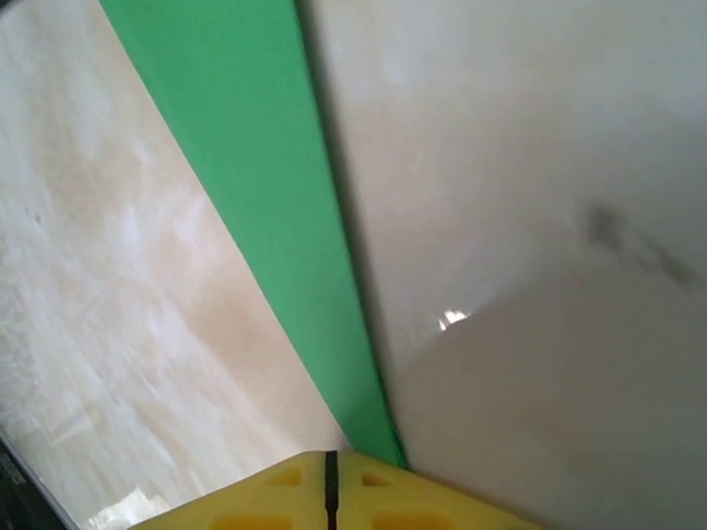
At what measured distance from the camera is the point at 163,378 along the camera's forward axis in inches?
5.42

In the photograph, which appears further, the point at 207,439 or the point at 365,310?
the point at 207,439

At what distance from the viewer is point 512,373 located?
0.065m

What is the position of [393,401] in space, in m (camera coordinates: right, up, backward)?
(0.006, -0.022, -0.081)

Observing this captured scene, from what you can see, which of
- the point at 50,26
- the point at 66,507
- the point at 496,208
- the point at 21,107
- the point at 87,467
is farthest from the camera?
the point at 66,507

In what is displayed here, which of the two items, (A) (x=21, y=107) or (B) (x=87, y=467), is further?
(B) (x=87, y=467)

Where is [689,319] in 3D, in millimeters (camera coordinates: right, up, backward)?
(33, -5, -51)

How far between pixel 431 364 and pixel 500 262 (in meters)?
0.019

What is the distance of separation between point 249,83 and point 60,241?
0.382 feet

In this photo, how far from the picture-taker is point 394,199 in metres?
0.071

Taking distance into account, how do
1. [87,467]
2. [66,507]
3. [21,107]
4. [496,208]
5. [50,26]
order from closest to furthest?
[496,208] → [50,26] → [21,107] → [87,467] → [66,507]

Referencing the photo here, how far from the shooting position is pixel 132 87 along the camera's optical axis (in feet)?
0.355

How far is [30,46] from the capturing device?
0.453ft

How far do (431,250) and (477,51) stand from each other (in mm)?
24

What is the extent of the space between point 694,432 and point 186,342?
0.102 m

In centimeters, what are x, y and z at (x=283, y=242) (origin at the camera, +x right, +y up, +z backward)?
(-1.2, 0.4, -8.6)

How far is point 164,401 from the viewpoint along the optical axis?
141 millimetres

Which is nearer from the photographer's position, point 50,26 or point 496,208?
point 496,208

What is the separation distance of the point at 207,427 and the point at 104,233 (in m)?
0.060

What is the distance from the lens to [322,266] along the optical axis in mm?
81

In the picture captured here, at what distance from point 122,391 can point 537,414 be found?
0.140m

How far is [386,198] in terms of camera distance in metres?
0.072

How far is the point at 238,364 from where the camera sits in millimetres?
109
